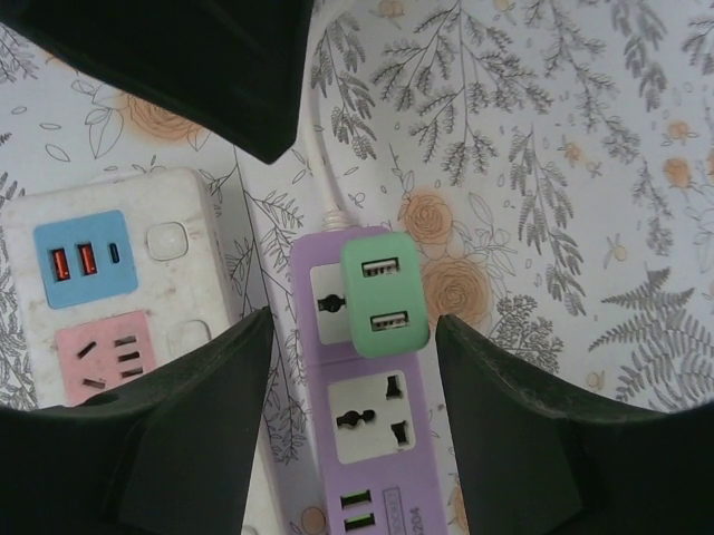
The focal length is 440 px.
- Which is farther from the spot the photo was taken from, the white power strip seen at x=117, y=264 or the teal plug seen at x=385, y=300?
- The white power strip.
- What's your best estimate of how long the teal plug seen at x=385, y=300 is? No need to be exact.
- About 4 centimeters.
